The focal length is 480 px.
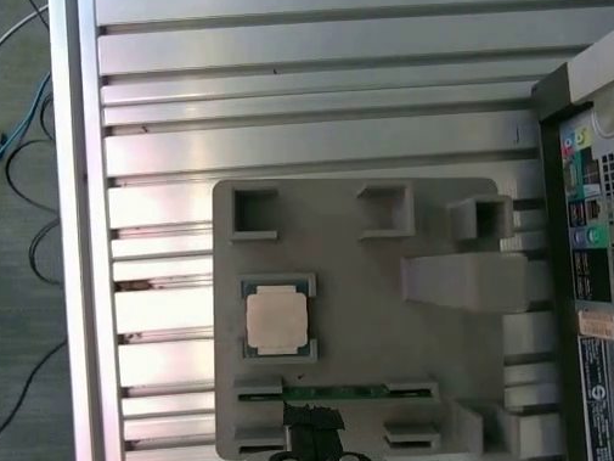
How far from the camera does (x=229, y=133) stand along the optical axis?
37.0 centimetres

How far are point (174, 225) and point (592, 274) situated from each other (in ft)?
0.994

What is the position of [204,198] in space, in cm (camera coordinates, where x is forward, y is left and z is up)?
(36.5, 7.8, 2.4)

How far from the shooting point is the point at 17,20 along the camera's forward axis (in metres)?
1.179

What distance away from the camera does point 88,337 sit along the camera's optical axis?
1.148 ft

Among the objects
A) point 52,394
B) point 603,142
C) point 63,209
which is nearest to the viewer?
point 603,142

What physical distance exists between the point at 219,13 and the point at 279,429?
31.8 cm

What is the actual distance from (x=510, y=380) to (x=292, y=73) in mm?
290

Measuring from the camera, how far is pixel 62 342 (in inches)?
44.75

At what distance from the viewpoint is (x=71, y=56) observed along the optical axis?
0.363m

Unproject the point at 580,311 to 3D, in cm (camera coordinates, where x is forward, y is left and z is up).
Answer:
(35.7, -19.9, -6.0)

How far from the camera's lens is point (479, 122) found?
0.386 metres

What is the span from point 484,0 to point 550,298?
24.1cm

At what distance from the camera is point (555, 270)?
36.6cm

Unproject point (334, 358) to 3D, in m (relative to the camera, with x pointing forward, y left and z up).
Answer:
(0.357, -0.020, -0.095)

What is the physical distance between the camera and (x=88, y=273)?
356mm

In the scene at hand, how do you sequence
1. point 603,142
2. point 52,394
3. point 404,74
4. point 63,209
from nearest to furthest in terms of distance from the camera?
point 603,142 → point 63,209 → point 404,74 → point 52,394

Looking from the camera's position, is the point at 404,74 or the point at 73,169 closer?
the point at 73,169

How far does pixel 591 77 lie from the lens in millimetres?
311

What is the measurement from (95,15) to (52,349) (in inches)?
39.41

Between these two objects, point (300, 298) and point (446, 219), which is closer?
point (300, 298)

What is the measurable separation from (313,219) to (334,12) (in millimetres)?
167

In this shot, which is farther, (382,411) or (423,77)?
(423,77)
